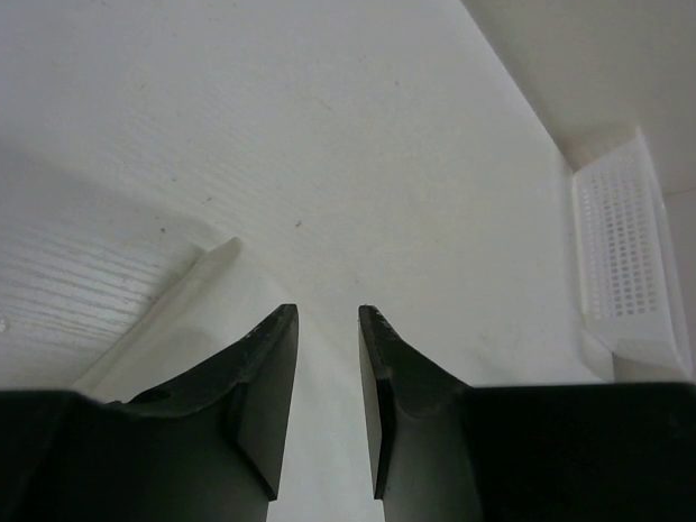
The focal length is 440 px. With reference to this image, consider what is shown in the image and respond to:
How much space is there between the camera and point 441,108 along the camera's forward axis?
40.1 centimetres

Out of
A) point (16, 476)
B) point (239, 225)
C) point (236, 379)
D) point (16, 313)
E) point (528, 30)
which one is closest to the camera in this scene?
point (16, 476)

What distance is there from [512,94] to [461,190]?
0.793 feet

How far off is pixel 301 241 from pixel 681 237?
829 millimetres

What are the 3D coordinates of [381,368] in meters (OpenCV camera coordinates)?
(0.007, 0.022, 0.089)

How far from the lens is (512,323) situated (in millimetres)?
438

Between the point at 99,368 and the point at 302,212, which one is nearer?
the point at 99,368

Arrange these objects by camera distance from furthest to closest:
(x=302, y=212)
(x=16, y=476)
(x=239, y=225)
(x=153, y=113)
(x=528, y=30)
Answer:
(x=528, y=30) → (x=302, y=212) → (x=239, y=225) → (x=153, y=113) → (x=16, y=476)

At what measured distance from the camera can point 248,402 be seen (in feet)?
0.26

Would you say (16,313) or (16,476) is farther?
(16,313)

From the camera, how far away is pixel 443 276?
35.2 cm

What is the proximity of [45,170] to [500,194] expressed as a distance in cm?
42.0

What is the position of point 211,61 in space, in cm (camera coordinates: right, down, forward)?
(-6.8, -9.9, 21.6)

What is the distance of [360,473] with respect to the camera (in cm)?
24.5

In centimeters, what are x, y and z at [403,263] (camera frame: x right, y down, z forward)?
(4.0, 0.2, 31.3)

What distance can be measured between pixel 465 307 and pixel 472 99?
0.746ft

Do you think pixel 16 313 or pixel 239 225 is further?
pixel 239 225

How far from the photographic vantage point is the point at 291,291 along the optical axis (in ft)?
0.75

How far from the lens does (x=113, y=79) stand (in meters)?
0.18

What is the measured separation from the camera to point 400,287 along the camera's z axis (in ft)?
1.00

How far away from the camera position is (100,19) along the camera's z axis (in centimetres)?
17.7

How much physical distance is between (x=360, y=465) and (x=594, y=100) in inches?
24.51

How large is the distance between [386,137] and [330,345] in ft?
0.54
